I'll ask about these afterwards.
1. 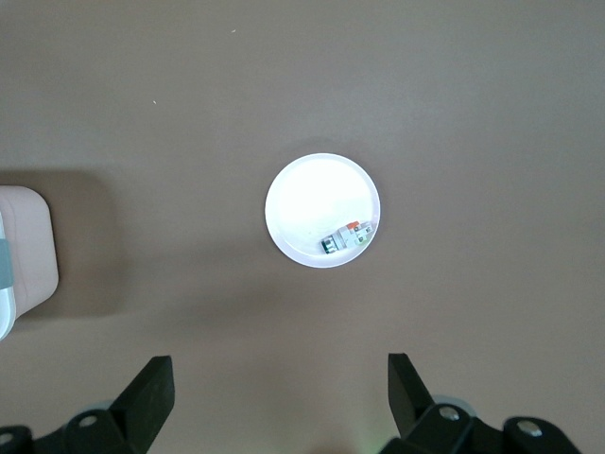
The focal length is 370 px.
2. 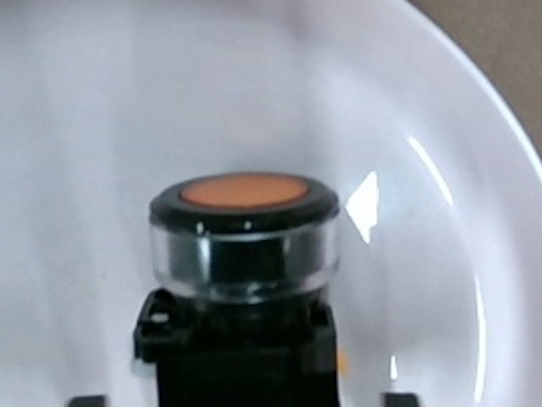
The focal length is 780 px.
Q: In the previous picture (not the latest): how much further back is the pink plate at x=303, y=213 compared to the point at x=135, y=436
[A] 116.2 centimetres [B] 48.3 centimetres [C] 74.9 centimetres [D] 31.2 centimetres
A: [B]
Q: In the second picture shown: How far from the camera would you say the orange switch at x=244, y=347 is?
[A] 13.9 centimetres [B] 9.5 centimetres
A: [A]
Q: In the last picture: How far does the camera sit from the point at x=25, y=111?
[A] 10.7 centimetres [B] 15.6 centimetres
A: [B]
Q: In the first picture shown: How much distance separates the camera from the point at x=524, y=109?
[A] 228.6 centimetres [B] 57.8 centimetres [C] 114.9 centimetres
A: [B]
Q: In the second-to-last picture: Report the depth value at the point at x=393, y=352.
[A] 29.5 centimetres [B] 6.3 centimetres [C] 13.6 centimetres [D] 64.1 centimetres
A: [D]
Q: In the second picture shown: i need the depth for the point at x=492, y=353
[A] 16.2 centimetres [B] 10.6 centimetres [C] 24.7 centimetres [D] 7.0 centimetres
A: [A]
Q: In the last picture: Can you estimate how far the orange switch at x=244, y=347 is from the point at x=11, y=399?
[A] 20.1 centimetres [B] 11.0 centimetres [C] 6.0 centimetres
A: [C]
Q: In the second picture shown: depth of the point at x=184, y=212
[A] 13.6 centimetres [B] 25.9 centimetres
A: [A]
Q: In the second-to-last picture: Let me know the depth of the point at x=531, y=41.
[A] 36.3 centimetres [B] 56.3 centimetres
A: [B]
